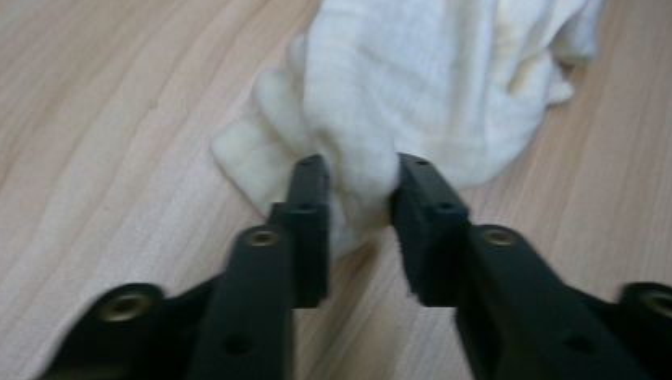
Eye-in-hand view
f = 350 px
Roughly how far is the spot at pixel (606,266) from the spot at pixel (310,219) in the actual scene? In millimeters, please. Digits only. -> 115
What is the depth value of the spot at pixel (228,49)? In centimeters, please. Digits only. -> 14.2
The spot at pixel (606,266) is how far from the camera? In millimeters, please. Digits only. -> 124
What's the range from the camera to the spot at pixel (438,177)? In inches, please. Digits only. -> 3.4
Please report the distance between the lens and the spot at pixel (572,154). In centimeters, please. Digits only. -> 14.0
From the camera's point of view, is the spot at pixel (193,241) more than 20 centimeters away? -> No.
